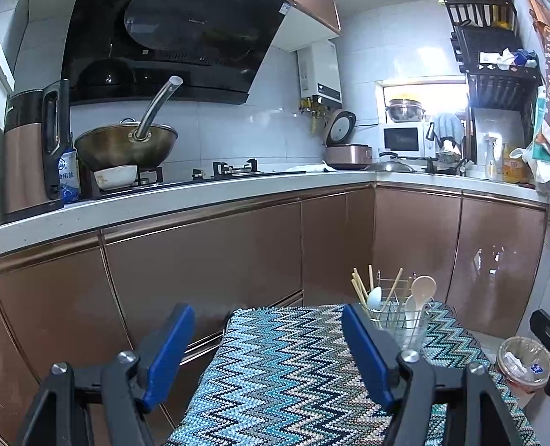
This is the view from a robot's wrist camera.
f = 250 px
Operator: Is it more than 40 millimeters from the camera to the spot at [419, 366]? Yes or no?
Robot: yes
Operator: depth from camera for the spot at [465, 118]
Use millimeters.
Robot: The estimated depth of the spot at [465, 118] from the camera is 1201 millimeters.
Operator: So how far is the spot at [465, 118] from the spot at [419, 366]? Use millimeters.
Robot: From the spot at [465, 118] to the spot at [419, 366] it is 1812 millimeters.
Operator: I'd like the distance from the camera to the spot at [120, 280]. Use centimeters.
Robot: The spot at [120, 280] is at a depth of 42.2 centimeters.
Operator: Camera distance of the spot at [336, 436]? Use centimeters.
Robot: The estimated depth of the spot at [336, 436] from the camera is 26.8 centimeters.
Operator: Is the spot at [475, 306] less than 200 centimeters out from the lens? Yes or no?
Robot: yes
